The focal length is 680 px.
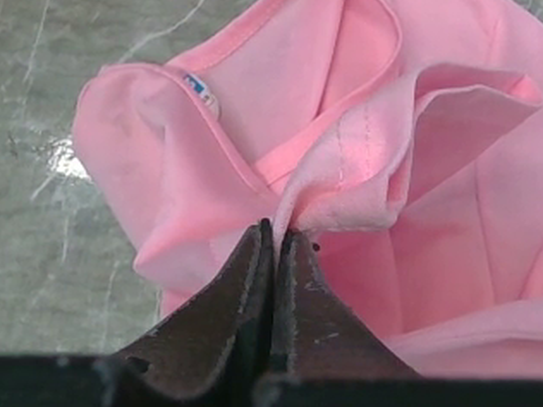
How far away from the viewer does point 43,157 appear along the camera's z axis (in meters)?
0.332

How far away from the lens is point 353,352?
0.271ft

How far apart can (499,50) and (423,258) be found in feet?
0.370

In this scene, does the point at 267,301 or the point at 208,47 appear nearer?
the point at 267,301

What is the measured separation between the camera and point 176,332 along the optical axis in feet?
0.296

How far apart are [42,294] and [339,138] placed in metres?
0.217

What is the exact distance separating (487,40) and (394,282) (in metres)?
0.134

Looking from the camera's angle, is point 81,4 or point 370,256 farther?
point 81,4

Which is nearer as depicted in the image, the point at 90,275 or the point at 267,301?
the point at 267,301

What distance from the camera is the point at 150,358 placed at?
80 mm

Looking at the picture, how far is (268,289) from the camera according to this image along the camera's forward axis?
11.2 centimetres

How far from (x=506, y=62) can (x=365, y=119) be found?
20.3 cm

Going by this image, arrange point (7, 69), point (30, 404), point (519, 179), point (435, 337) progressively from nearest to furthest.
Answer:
point (30, 404), point (435, 337), point (519, 179), point (7, 69)

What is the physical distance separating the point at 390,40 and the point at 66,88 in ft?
0.534

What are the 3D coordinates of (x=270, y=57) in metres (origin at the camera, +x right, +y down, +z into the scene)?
(0.000, -0.073, 0.332)

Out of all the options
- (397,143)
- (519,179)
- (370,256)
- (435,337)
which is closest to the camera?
(397,143)

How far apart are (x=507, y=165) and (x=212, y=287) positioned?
0.801ft

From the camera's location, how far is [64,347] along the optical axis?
32.1 centimetres

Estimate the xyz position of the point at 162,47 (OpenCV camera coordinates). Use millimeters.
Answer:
(-55, -79, 340)

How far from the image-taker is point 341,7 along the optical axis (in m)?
0.326

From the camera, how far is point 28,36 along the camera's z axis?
13.36 inches

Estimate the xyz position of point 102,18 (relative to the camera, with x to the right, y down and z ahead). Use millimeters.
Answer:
(-86, -94, 341)

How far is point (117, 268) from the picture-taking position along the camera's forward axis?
0.326m
